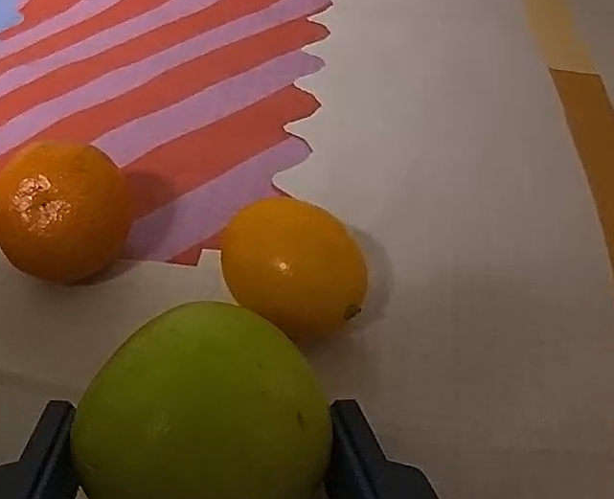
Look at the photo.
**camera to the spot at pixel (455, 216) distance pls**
About 17.9 centimetres

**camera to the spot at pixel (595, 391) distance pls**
About 13.9 centimetres

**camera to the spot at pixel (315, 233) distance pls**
About 13.9 centimetres

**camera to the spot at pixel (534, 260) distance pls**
About 16.7 centimetres

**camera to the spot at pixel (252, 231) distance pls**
About 14.3 centimetres

